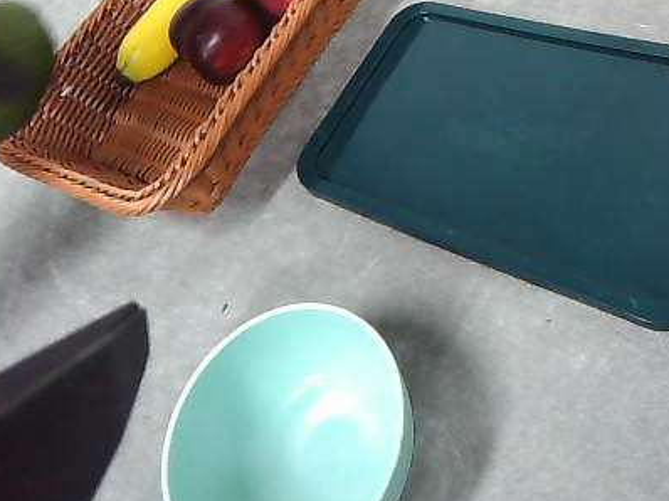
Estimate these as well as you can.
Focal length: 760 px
How far does the arm still need to advance before the fingertips are even with the teal bowl near (288, 431)?
approximately 0.206 metres
Gripper-to-teal bowl near (288, 431) alignment offset, please.
0.071 metres left / 0.208 metres down
What's the distance to the dark tray near (547, 155) from the camera position?
approximately 0.436 metres
Tell me whether the jaws would still fall short of the avocado near (22, 41) once pushed 0.22 metres along their axis. Return a boolean.
true
In the photo, does the avocado near (22, 41) appear to the left of the hand? Return a boolean.
true
which way to nudge the arm for the dark tray near (547, 155), left or right
right
